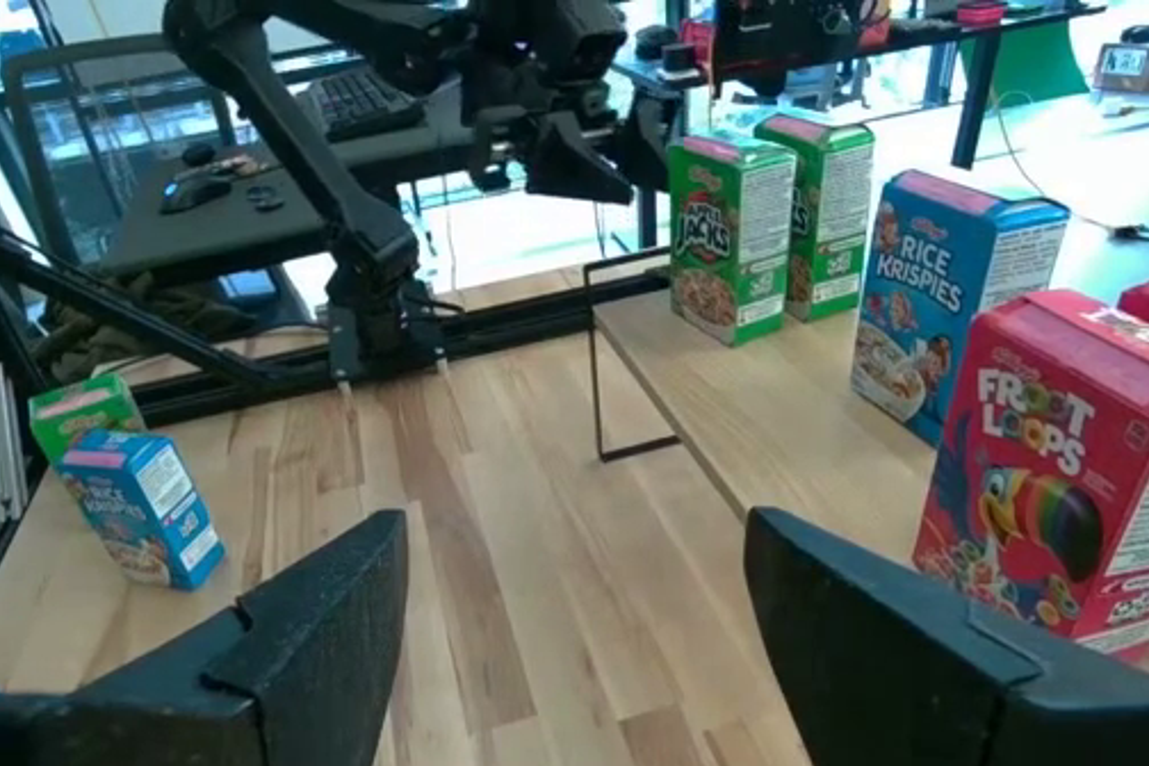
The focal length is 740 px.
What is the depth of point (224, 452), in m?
0.73
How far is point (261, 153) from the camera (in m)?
1.42
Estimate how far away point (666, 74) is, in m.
2.46
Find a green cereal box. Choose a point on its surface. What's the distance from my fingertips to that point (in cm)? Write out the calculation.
Where the fingertips would meet: at (588, 538), depth ≈ 10.9 cm
Green cereal box: at (732, 174), depth ≈ 43.1 cm
Forward = object depth - fingertip depth = 43.1 - 10.9 = 32.2 cm
Right of the fingertips ≈ 11.6 cm
Down from the fingertips ≈ -15.7 cm
Straight-line distance = √(forward² + right² + down²) = √(32.2² + 11.6² + (-15.7)²) = 37.7 cm
